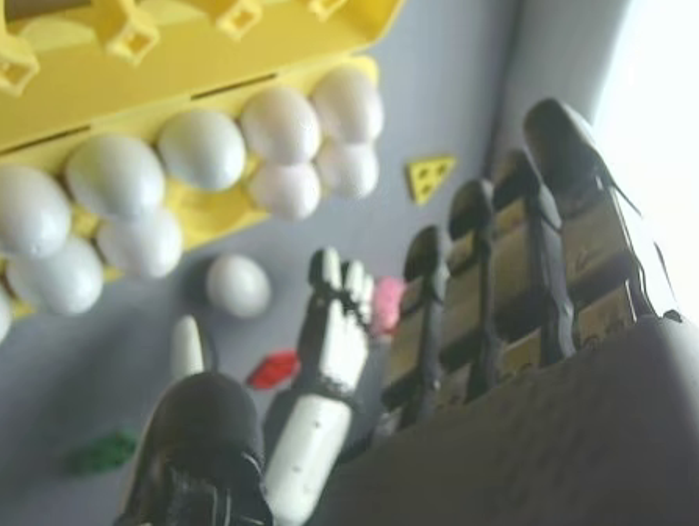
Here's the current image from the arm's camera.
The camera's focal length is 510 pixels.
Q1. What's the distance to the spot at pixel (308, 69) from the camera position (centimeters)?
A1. That's 30.1 cm.

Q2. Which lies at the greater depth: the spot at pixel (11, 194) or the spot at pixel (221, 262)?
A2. The spot at pixel (221, 262).

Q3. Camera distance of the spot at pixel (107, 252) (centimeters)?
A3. The spot at pixel (107, 252) sits about 29.0 cm away.

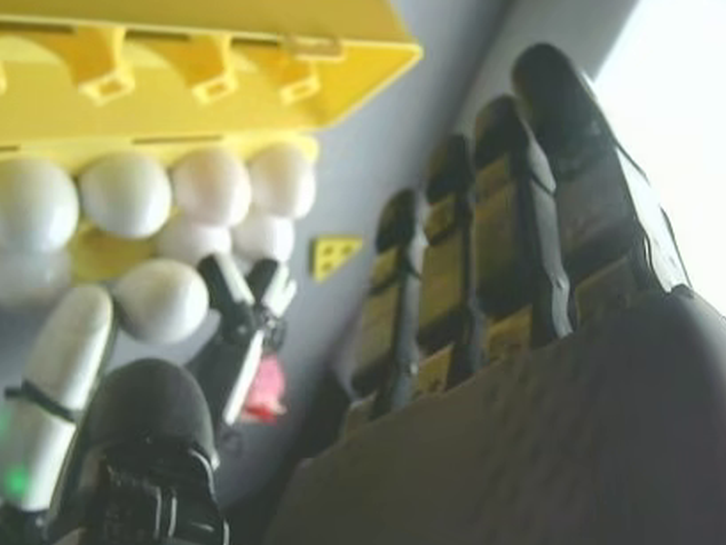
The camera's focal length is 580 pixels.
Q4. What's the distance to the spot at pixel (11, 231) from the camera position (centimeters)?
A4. That's 25.3 cm.

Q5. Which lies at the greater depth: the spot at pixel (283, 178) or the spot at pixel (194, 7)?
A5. The spot at pixel (283, 178).

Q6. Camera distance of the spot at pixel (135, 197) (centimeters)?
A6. The spot at pixel (135, 197) sits about 28.0 cm away.

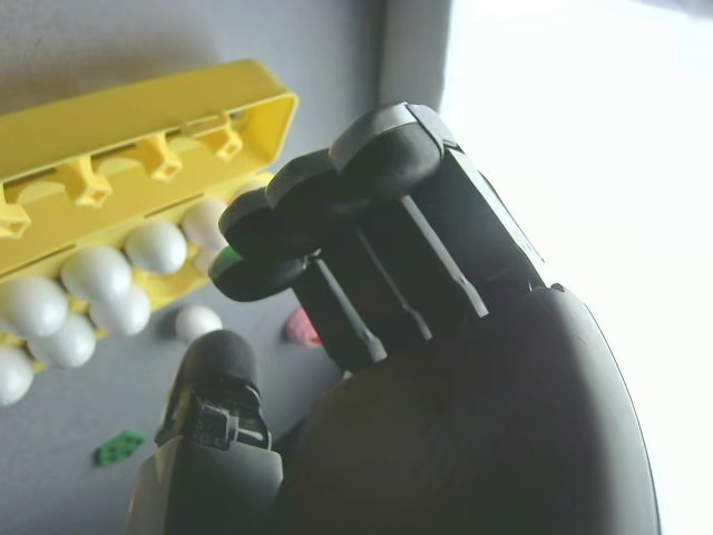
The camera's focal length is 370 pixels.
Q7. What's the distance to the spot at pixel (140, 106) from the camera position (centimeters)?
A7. That's 19.9 cm.

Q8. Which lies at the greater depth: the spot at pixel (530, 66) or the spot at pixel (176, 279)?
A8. The spot at pixel (176, 279).

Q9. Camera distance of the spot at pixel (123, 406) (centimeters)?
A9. The spot at pixel (123, 406) sits about 41.2 cm away.

